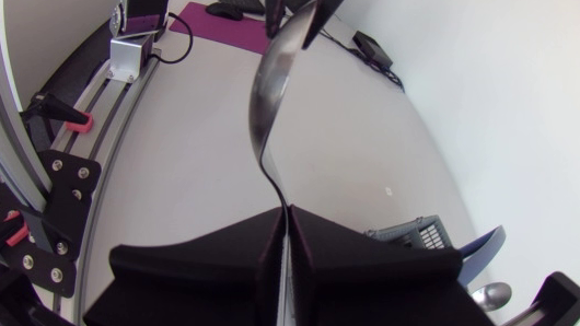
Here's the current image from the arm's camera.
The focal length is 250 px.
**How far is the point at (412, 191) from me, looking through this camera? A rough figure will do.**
0.54 m

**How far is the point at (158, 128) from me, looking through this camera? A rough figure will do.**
0.35 m

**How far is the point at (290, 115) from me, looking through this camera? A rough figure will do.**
0.51 m

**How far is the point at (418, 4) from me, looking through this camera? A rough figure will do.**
0.89 m

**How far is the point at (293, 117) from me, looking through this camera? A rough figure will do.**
0.51 m

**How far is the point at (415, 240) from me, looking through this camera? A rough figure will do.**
0.29 m

